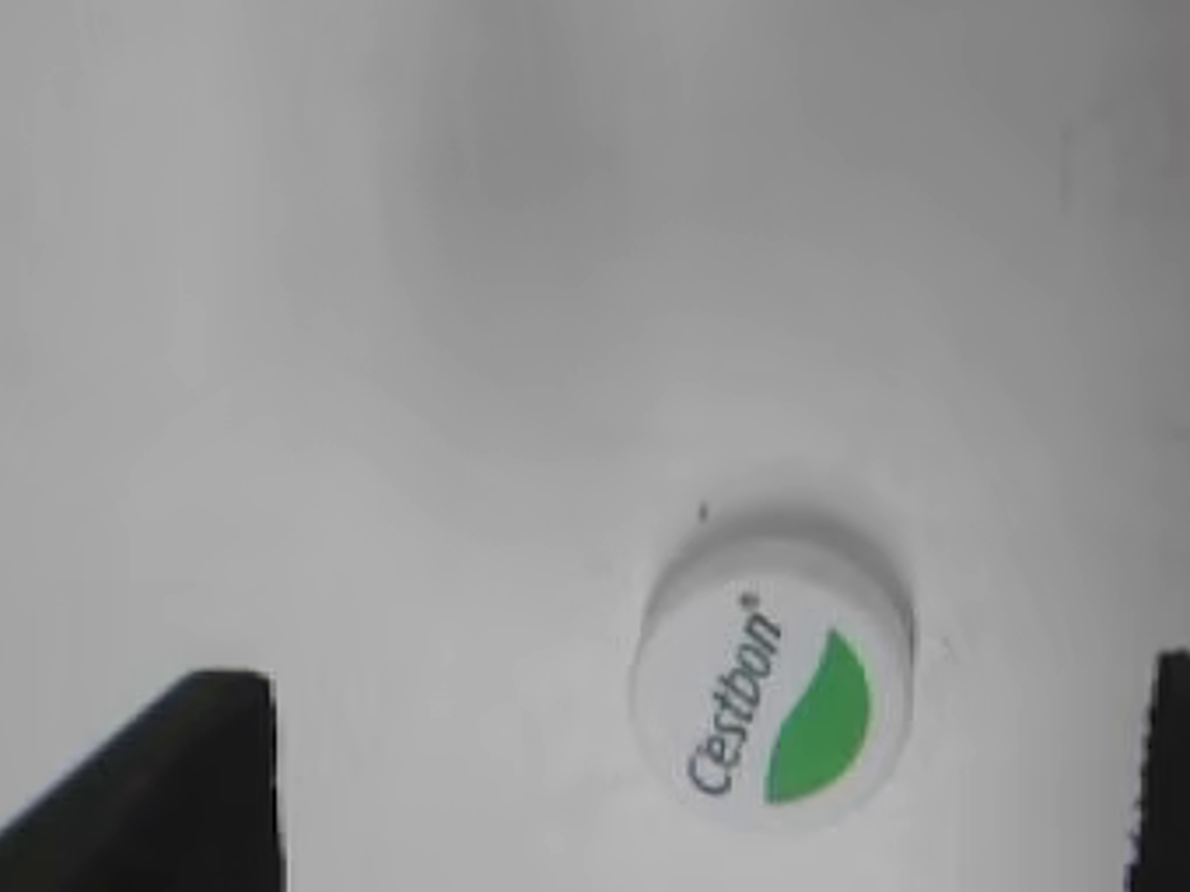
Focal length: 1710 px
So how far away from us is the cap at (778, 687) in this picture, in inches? 7.3 in.
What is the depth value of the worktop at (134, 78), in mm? 187 mm.
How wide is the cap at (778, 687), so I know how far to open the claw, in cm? 3.0 cm.
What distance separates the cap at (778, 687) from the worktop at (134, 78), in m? 0.096 m.
